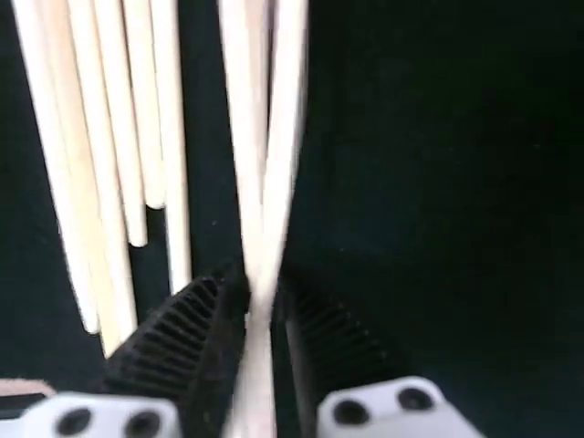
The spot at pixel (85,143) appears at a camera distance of 114 mm.
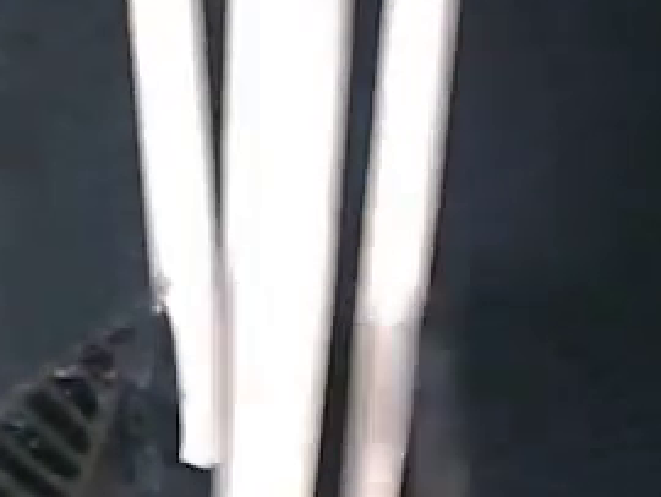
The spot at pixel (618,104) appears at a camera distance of 142 mm.
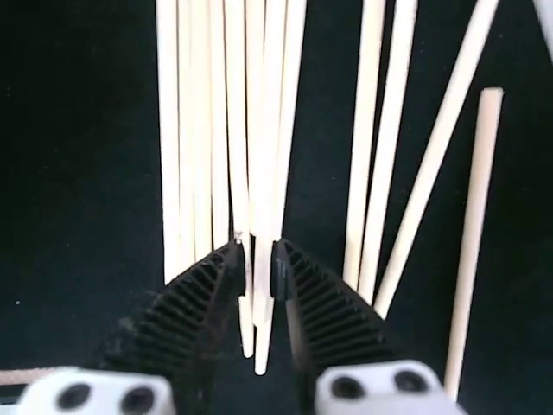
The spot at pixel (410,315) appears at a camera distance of 159 mm.
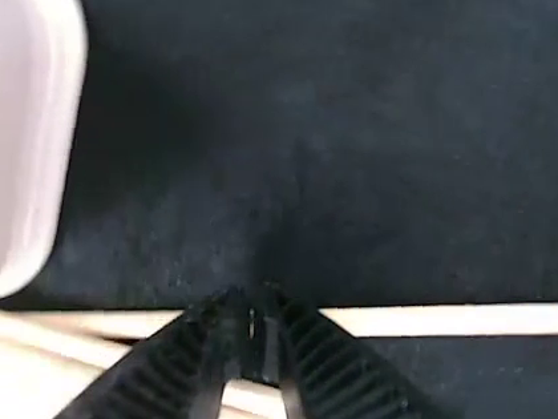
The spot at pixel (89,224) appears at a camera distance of 118 mm.
